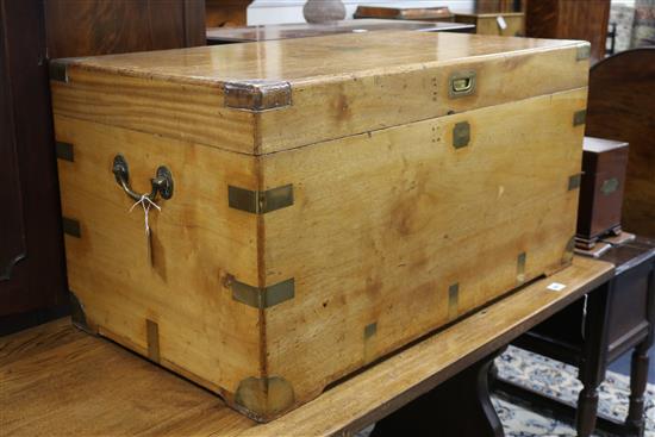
**In the actual world, the brass corner cap at (257, 94) is how far from the chest lid at (309, 85), in metres? Answer in JSON.**
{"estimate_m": 0.12}

**Estimate depth: the chest side panel at (416, 229). I need it in metres. Answer in JSON.**
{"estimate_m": 2.39}

**How much distance separates the camera from the string tied to key at (145, 210), in metres? Answer in JSON.**
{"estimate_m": 2.25}

**So which is further, the brass corner cap at (257, 94) or the table top at (326, 29)? Answer in JSON.**
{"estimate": "table top"}

